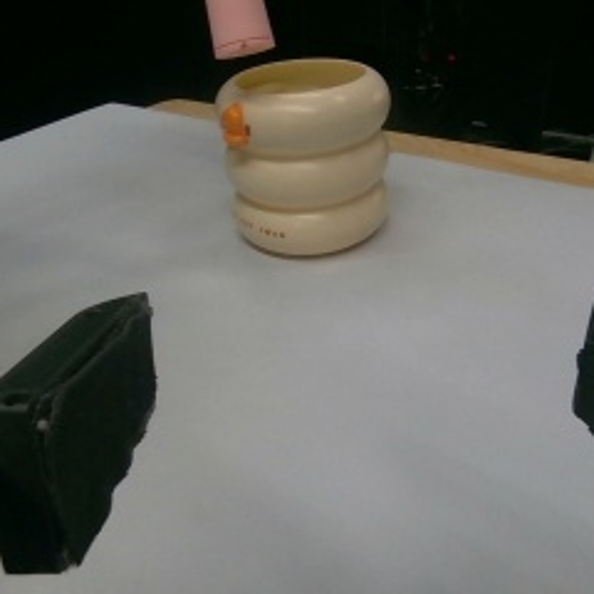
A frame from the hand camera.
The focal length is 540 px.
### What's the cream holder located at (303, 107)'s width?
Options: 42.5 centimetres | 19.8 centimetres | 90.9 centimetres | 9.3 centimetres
9.3 centimetres

